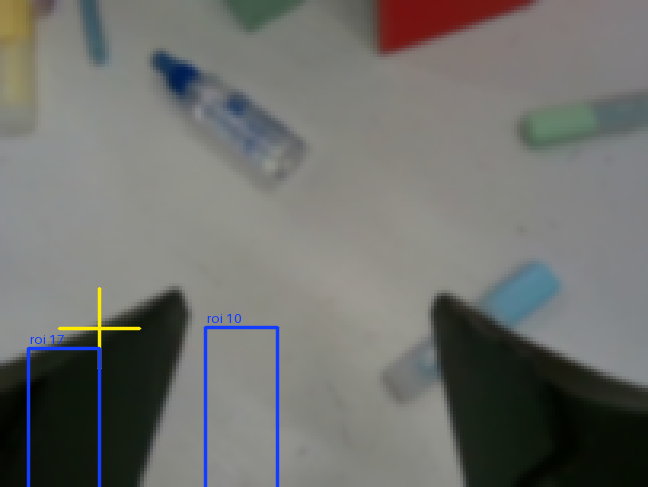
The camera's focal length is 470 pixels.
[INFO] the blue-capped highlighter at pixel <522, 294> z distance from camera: 27.5 centimetres.
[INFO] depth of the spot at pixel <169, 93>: 34.6 centimetres.
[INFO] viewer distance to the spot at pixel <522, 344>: 10.1 centimetres.
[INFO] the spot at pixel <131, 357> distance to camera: 11.0 centimetres.
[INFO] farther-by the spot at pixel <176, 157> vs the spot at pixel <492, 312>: 5.5 centimetres.
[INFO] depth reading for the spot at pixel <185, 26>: 36.6 centimetres.
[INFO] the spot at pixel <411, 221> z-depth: 30.8 centimetres.
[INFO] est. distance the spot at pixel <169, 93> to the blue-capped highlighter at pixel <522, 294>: 28.2 centimetres.
